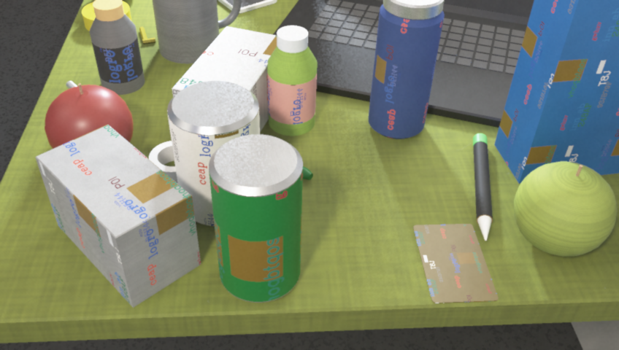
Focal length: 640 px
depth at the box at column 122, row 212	46.1 centimetres
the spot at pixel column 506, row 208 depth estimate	59.1 centimetres
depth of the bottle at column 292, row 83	62.2 centimetres
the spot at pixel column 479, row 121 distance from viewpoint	68.5 centimetres
